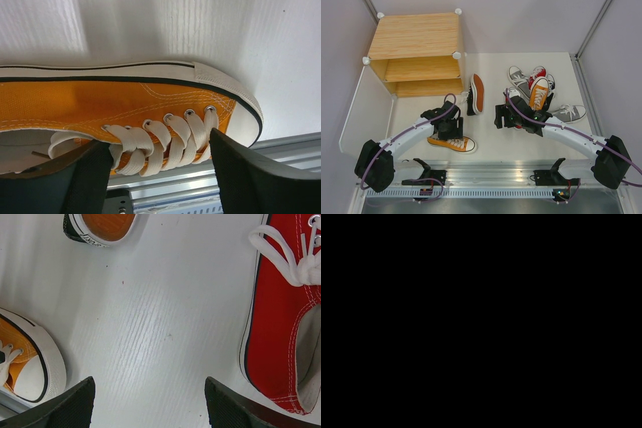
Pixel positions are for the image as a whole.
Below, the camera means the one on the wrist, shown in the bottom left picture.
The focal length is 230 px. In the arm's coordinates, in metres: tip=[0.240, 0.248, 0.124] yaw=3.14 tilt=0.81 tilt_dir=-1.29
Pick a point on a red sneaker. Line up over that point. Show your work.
Red sneaker: at (277, 326)
Where the gripper would land: (177, 359)
Offset right in the image ≈ 0.091 m
Offset up in the image ≈ 0.036 m
Image right, in the arm's axes = (cos(yaw), sin(yaw)) = (cos(3.14), sin(3.14)) = (-1.000, 0.002)
Image up, in the arm's axes = (-sin(yaw), cos(yaw)) = (-0.002, -1.000)
Move = offset right * image right + offset up * image up = 0.091 * (-1.000, 0.002) + 0.036 * (-0.002, -1.000) = (-0.091, -0.036) m
Target = tip + move = (0.240, 0.248) + (-0.091, -0.036) = (0.149, 0.212) m
Length of the move = sqrt((-0.091)^2 + (-0.036)^2) = 0.098 m
Lined up before moving (within 0.02 m)? 0.098 >= 0.02, so no
